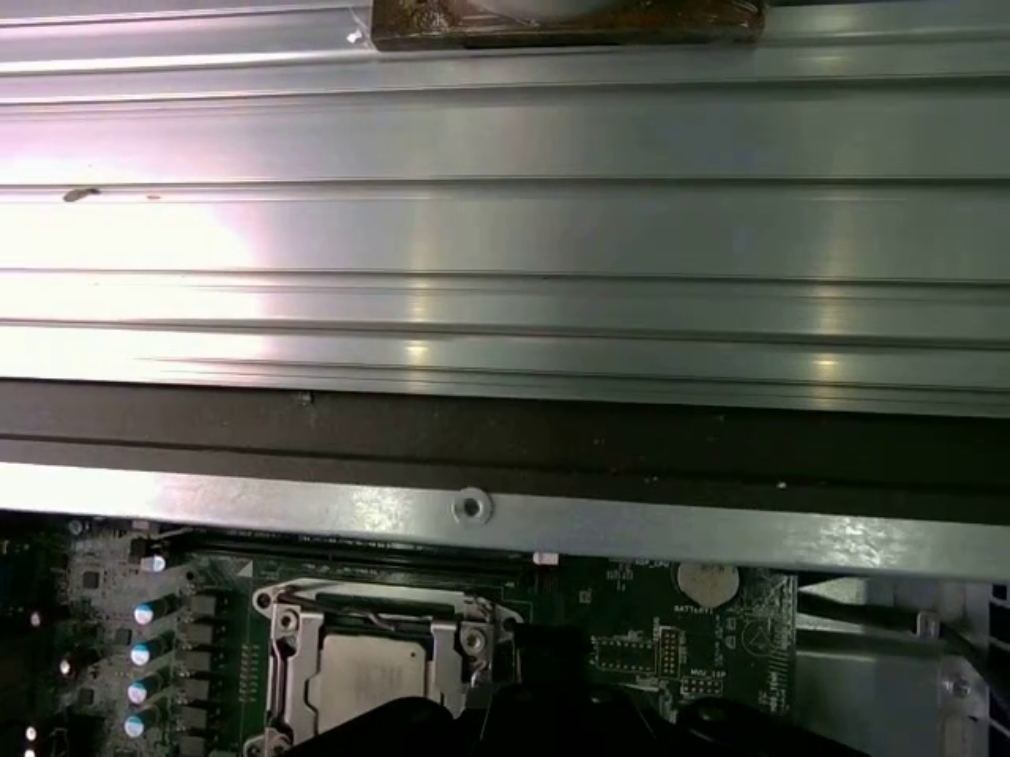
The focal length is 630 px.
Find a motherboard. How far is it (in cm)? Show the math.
Position in the image: (201, 642)
Edges: (48, 637), (794, 637)
Size in pixels = 794 − 48 = 746 px
True size ≈ 28.2 cm
Depth = focal length × true size ÷ size in pixels = 630 × 28.2 ÷ 746 = 23.8 cm
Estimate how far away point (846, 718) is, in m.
0.22
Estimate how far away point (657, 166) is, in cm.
25.3
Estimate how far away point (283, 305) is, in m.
0.28
